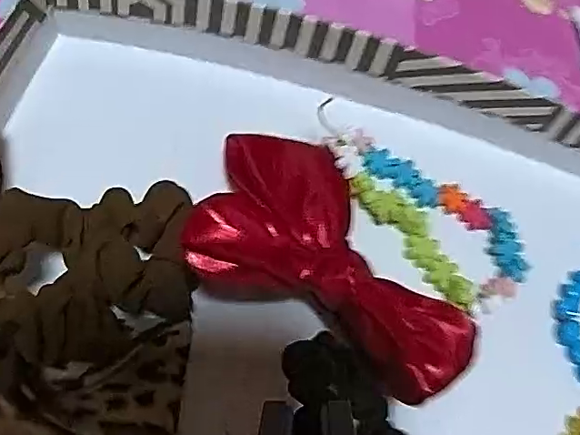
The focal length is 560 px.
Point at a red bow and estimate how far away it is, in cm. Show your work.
Pixel: (275, 236)
Endpoints: (229, 192), (473, 342)
Apparent size = √((473 − 229)² + (342 − 192)²) = 286 px
Real size ≈ 9.5 cm
Depth = focal length × real size / apparent size = 560 × 9.5 / 286 = 18.6 cm
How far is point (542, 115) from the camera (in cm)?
21.4
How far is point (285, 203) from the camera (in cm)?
18.0
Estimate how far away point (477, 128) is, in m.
0.229
